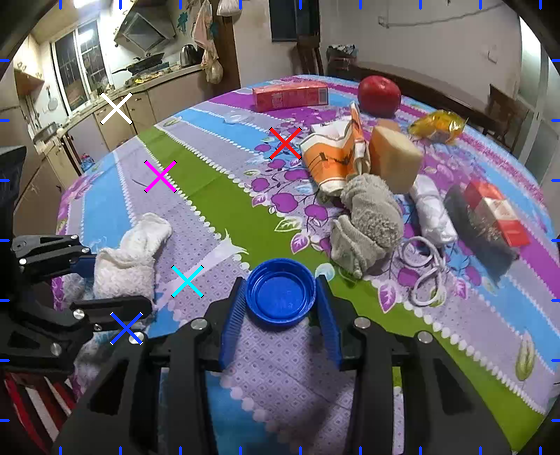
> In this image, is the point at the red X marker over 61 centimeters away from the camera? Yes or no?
No
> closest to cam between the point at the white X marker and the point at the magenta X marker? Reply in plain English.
Of the point at the white X marker and the point at the magenta X marker, the shallower in depth is the point at the magenta X marker.
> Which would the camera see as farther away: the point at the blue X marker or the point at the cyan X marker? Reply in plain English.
For the point at the blue X marker versus the point at the cyan X marker, the deeper object is the point at the cyan X marker.
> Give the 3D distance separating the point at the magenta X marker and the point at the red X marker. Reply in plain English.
The distance from the point at the magenta X marker to the point at the red X marker is 16.2 centimeters.
